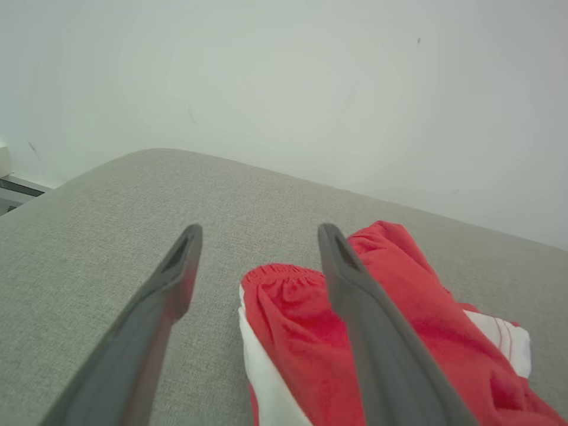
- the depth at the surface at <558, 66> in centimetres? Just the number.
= 51.5
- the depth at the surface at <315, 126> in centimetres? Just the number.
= 60.7
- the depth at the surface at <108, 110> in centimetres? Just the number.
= 63.7
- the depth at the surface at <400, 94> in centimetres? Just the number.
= 56.6
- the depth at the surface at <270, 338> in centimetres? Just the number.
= 15.3
